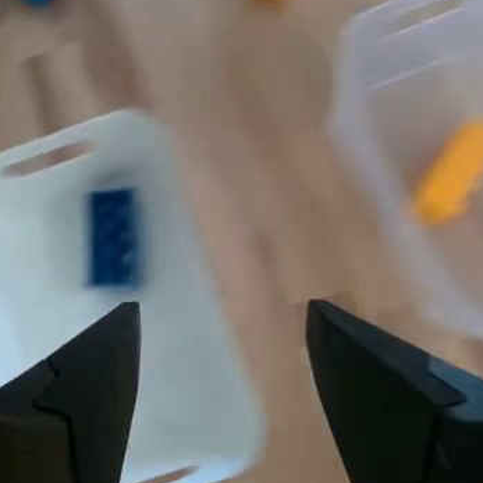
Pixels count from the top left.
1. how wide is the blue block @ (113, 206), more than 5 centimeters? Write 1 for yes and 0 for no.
0
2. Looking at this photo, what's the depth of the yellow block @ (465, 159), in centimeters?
28 centimeters
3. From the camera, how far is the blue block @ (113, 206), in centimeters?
30 centimeters
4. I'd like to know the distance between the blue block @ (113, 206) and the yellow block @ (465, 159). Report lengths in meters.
0.22 meters
